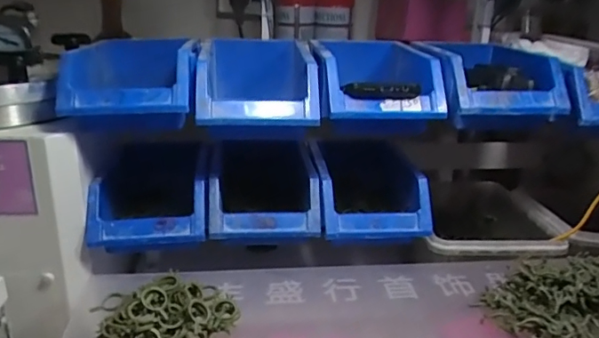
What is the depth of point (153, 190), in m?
0.532
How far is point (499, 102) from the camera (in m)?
0.553
